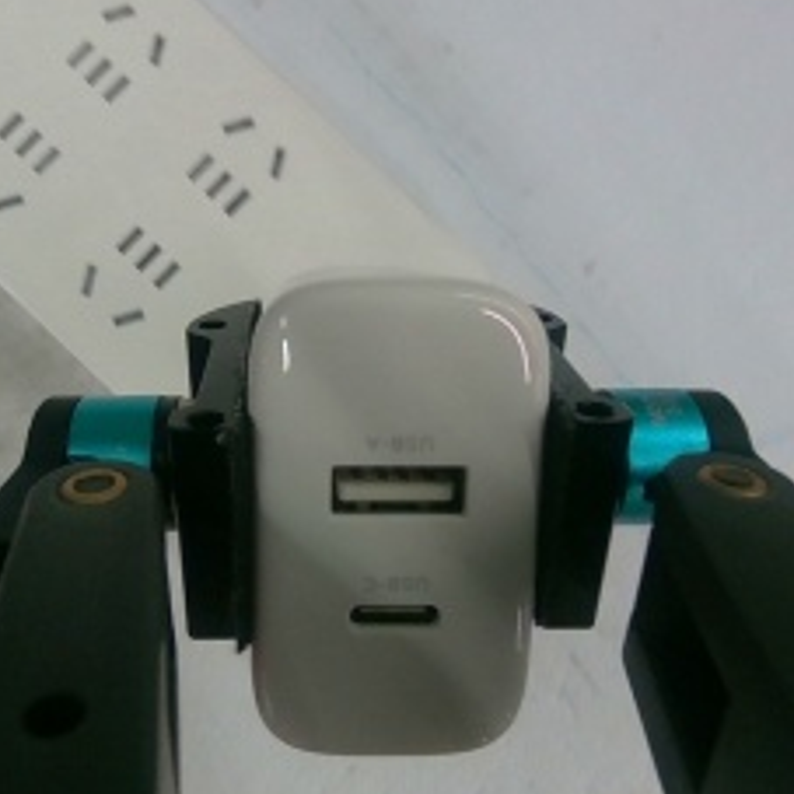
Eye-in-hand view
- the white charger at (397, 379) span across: 3.5 centimeters
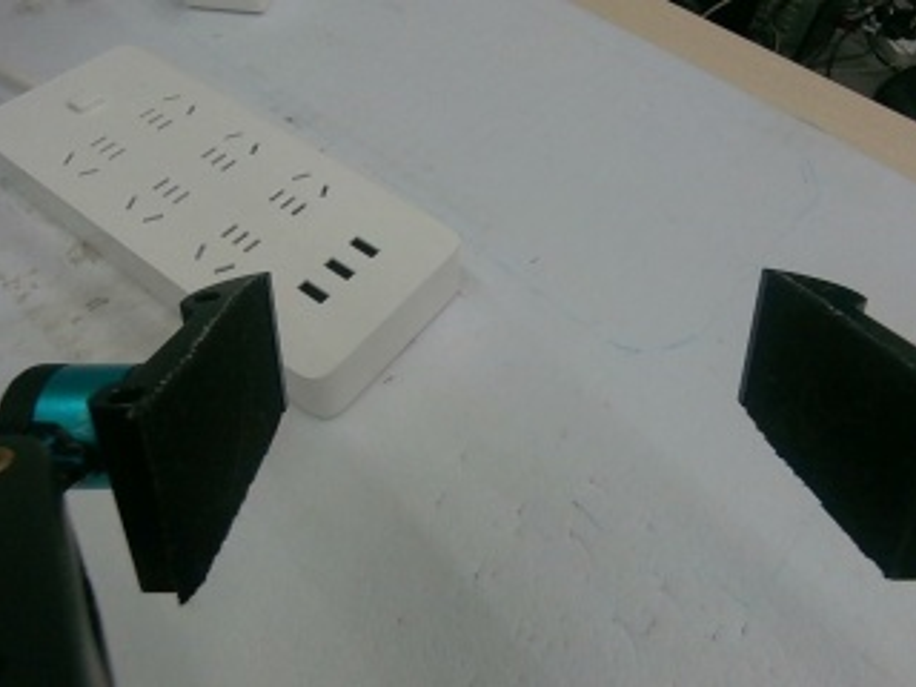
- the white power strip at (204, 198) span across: 9.0 centimeters
